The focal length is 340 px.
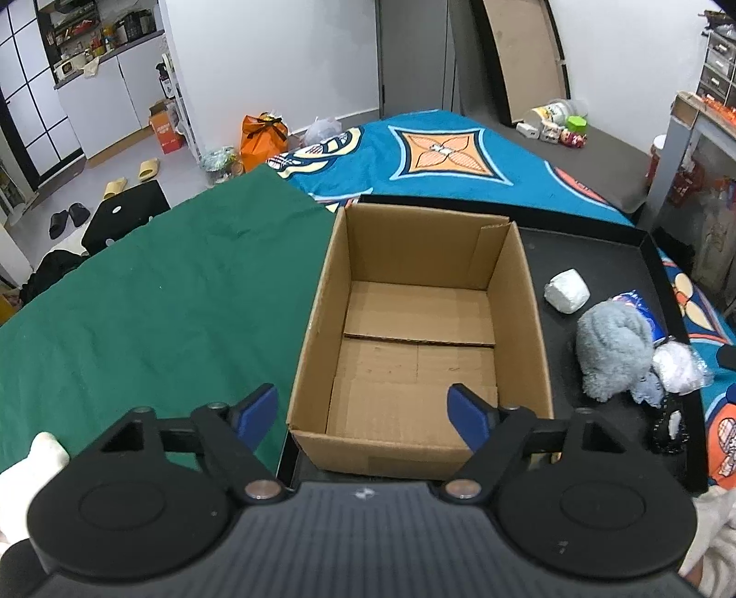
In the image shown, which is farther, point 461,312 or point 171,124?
point 171,124

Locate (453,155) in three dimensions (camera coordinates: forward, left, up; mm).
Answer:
(508, -148, 250)

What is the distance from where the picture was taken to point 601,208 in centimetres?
41.0

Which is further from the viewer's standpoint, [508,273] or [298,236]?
[298,236]

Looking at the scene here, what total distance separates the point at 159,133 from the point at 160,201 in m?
0.91

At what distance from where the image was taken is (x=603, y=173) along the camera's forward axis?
21.07 inches

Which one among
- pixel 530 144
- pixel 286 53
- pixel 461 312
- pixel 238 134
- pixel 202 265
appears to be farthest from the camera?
pixel 238 134

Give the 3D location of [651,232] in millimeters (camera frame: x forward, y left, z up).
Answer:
(569, -669, 175)

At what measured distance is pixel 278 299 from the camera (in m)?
0.36

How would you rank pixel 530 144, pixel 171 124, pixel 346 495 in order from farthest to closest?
pixel 171 124
pixel 530 144
pixel 346 495

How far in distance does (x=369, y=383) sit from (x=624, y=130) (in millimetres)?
970

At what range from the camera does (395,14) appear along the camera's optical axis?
3.496ft

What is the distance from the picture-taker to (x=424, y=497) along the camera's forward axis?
0.187 feet

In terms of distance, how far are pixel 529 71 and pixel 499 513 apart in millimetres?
952

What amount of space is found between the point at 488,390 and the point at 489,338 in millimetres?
52

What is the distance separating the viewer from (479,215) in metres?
0.27

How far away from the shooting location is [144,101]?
1.64 meters

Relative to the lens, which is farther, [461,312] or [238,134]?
[238,134]

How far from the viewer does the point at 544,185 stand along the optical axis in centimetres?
44.9

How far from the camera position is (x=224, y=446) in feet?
0.24

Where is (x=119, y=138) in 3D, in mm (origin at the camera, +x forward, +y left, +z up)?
(1723, 1705, 1187)

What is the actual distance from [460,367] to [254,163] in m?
1.20

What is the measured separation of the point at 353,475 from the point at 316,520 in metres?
0.19
